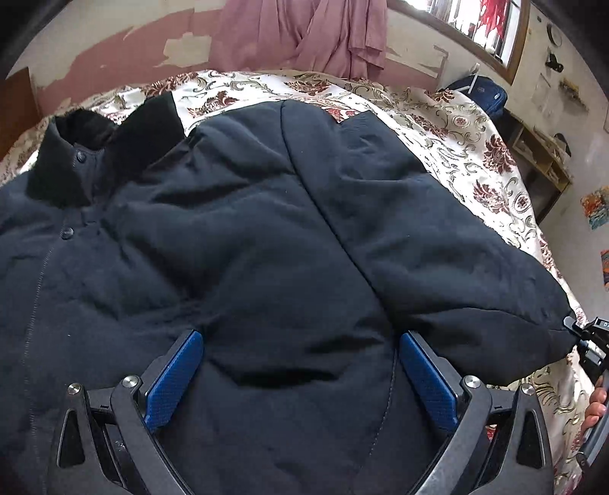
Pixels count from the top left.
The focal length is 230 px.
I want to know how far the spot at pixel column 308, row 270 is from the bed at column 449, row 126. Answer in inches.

That's roughly 34 inches.

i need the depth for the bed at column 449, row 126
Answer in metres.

0.61 metres, roughly.

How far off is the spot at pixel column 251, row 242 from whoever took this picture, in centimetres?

13 centimetres or so.

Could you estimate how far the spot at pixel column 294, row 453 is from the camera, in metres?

Somewhere near 0.08 metres.

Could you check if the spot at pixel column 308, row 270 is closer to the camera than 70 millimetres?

nope

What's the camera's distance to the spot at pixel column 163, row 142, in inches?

Depth: 7 inches.

